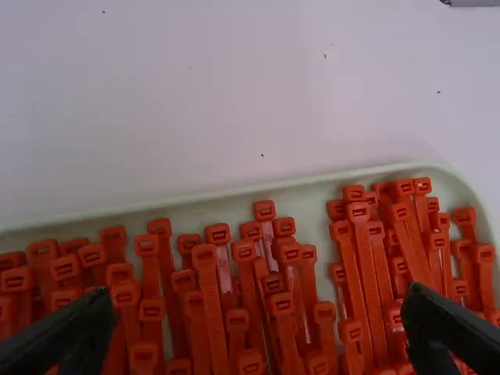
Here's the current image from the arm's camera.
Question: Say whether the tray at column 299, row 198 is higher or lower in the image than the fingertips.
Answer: higher

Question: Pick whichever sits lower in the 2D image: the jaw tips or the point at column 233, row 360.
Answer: the point at column 233, row 360

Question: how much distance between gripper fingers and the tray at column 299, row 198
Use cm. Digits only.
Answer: 6.0

